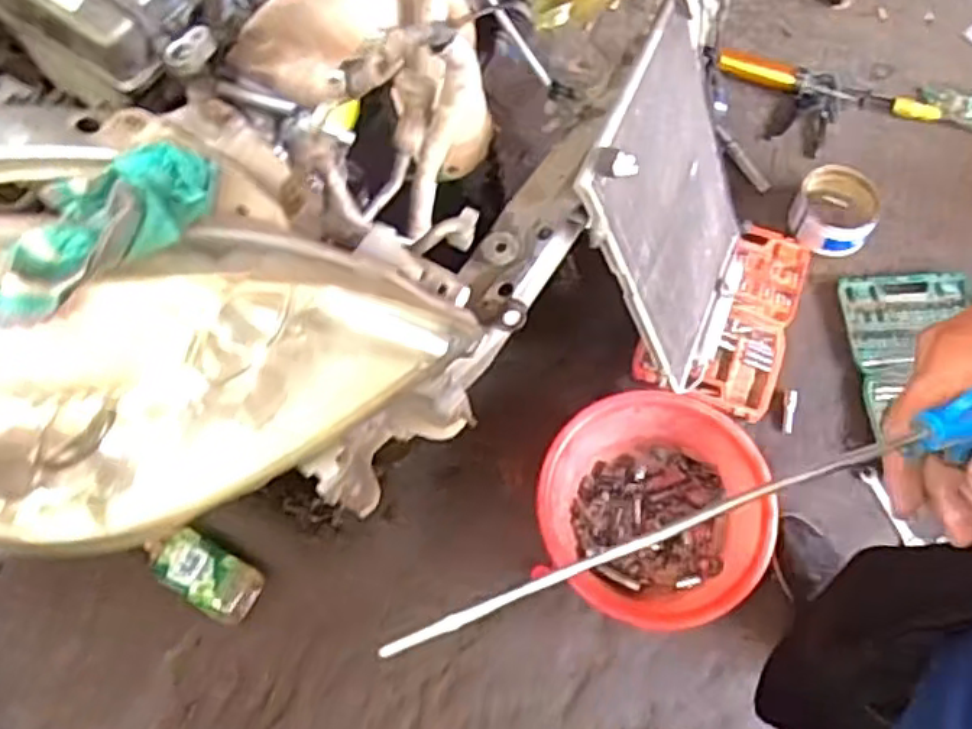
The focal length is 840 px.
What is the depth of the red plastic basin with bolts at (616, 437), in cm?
140.8
